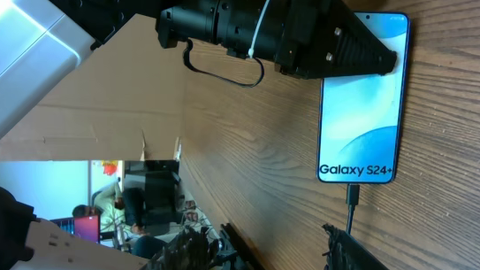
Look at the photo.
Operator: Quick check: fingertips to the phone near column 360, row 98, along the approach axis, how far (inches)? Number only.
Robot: 7
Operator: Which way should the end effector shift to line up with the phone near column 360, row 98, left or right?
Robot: right
